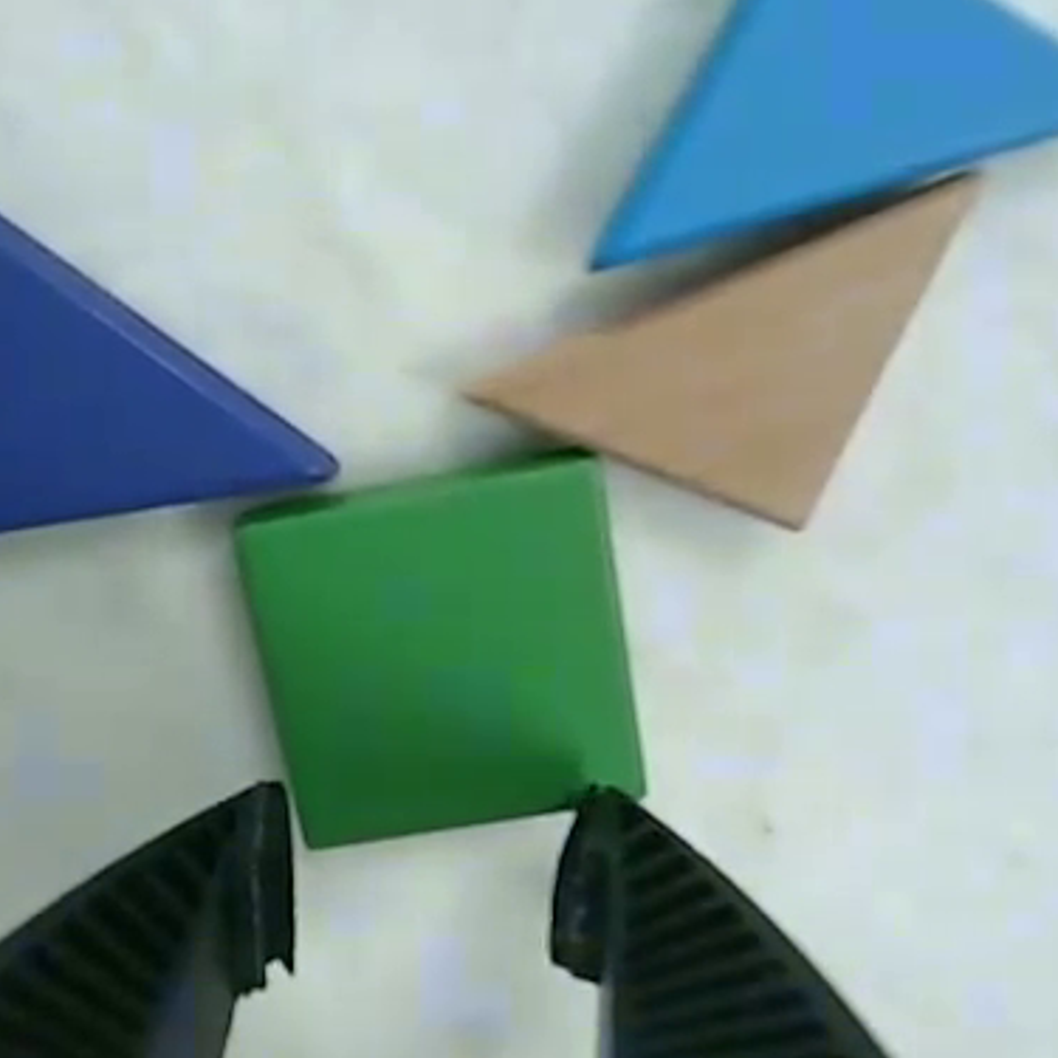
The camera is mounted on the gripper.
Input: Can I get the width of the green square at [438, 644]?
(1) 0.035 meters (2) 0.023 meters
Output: 1
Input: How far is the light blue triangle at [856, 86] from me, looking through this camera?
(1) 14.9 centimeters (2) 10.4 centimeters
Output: 2
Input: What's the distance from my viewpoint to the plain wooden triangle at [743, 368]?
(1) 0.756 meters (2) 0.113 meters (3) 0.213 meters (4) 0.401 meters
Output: 2
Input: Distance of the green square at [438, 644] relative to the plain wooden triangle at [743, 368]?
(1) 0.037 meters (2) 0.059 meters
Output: 1
